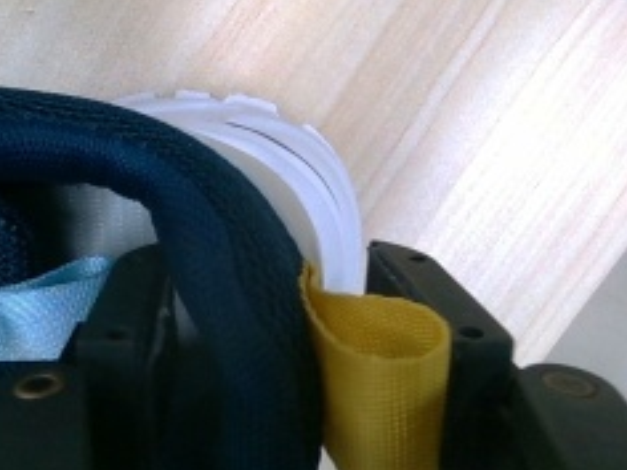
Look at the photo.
1. For this image, determine the depth of the navy sneaker at (54, 200). Report lengths in cm. A rough figure will do. Say it as you would aloud.
Eleven centimetres
2. For this image, determine the depth of the surface at (126, 298). Report lengths in cm. A rough figure will do. Say it as you would aloud.
Eight centimetres
3. For this image, determine the depth of the surface at (402, 229). Report lengths in cm. A rough figure will do. Say it as you would aloud.
Eighteen centimetres
4. For this image, determine the depth of the surface at (269, 365). Report lengths in cm. A rough figure will do. Say it as you would aloud.
Eight centimetres
5. For this image, determine the depth of the surface at (333, 99). Report lengths in cm. A rough figure will do. Say it as you would aloud.
Seventeen centimetres
6. For this image, determine the depth of the surface at (567, 301). Report lengths in cm. A rough figure will do. Say it as you would aloud.
Twenty centimetres
7. Tell me the distance from the viewpoint to the surface at (492, 123). Report lengths in cm. A rough figure will do. Say it as you would aloud.
Nineteen centimetres
